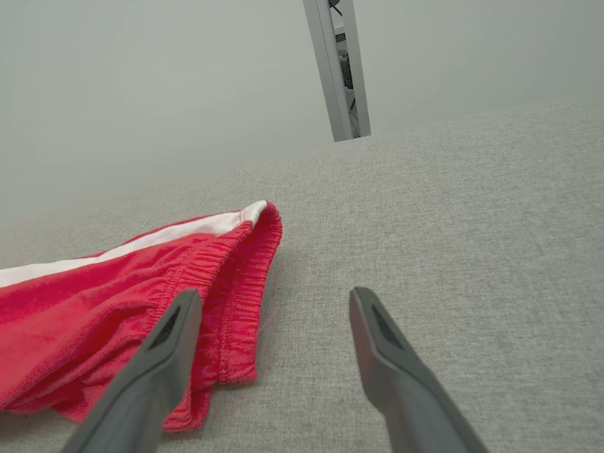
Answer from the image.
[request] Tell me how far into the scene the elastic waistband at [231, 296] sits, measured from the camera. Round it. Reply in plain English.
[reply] From the viewpoint of this photo, the elastic waistband at [231, 296] is 18 centimetres away.
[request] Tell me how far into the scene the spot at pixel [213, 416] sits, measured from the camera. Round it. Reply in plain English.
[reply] From the viewpoint of this photo, the spot at pixel [213, 416] is 15 centimetres away.
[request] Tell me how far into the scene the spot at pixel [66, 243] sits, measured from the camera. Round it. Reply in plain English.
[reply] From the viewpoint of this photo, the spot at pixel [66, 243] is 35 centimetres away.
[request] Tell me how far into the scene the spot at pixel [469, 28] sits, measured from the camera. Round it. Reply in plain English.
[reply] From the viewpoint of this photo, the spot at pixel [469, 28] is 58 centimetres away.
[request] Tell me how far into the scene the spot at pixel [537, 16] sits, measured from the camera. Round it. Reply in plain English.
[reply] From the viewpoint of this photo, the spot at pixel [537, 16] is 56 centimetres away.
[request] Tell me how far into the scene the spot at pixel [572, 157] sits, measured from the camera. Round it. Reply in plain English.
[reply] From the viewpoint of this photo, the spot at pixel [572, 157] is 25 centimetres away.
